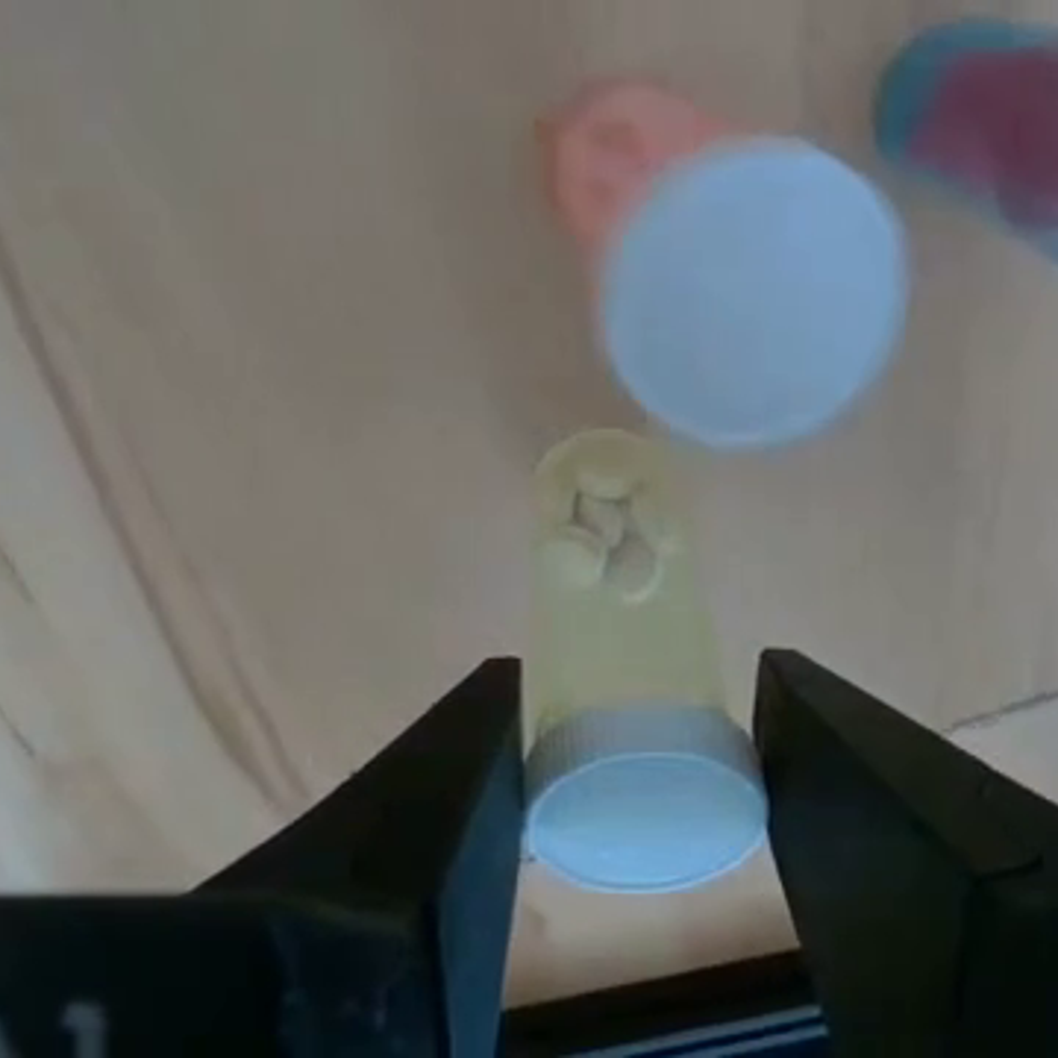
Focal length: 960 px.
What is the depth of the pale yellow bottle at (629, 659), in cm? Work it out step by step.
Physical size ≈ 2.1 cm
Endpoints: (525, 662), (716, 657)
Size in pixels = √((716 - 525)² + (662 - 657)²) = 191 px
Distance from the camera = focal length · physical size / size in pixels = 960 · 2.1 / 191 = 10.6 cm
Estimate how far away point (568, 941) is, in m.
0.308
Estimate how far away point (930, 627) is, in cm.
18.7
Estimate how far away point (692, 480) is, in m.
0.163
